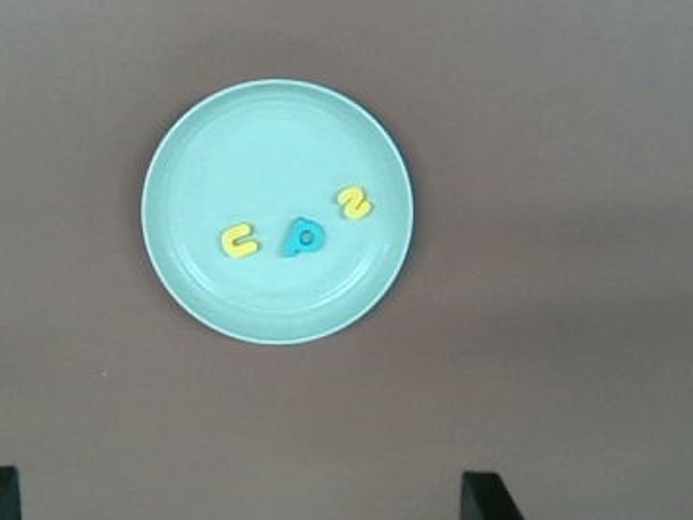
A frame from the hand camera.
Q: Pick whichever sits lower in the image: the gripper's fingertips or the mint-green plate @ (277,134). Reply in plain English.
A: The gripper's fingertips are lower in the image.
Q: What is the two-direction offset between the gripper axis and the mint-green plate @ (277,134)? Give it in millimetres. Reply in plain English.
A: Move 0 millimeters to the right and 74 millimeters up to align with the mint-green plate.
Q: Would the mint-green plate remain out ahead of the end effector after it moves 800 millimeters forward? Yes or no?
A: no
